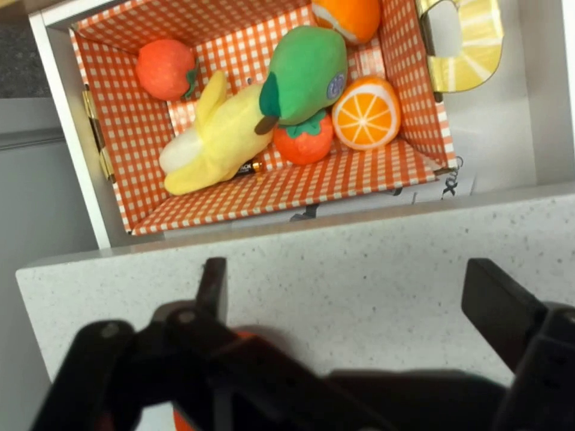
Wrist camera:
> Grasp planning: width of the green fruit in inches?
Approx. 2.5 inches.
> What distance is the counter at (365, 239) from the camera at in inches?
Approx. 10.5 inches.
